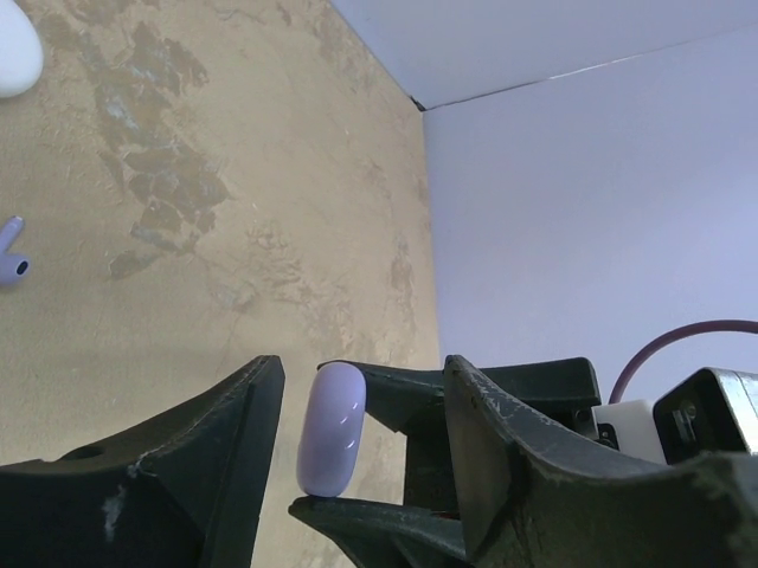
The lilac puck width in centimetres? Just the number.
2.0

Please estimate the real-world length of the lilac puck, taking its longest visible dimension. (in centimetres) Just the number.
4.6

